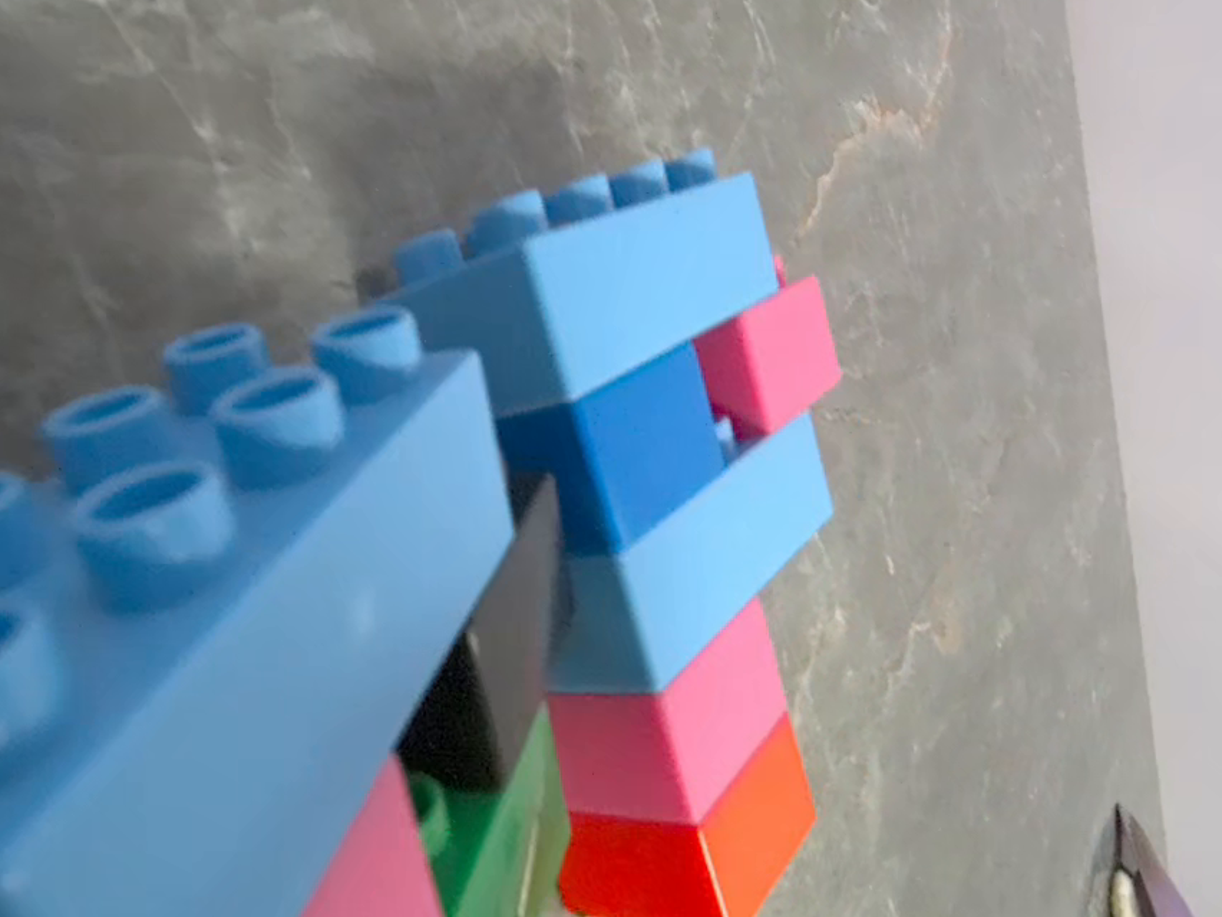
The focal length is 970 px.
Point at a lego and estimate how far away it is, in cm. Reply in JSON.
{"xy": [575, 286], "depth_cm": 12.2}
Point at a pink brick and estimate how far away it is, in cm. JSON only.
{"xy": [651, 752], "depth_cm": 13.3}
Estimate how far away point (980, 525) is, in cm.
33.6
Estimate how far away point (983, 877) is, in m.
0.312
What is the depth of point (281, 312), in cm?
12.6
